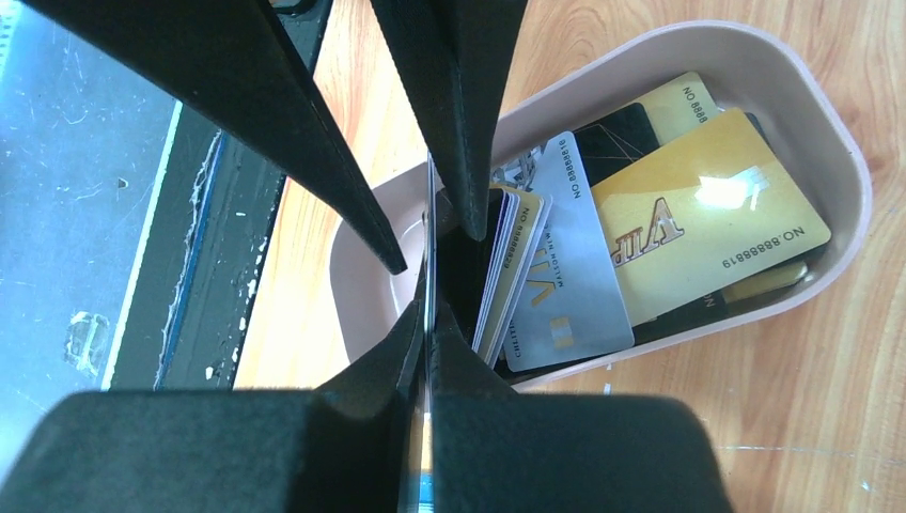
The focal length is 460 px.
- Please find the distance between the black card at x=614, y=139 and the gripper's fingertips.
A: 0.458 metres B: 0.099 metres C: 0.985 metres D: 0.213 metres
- B
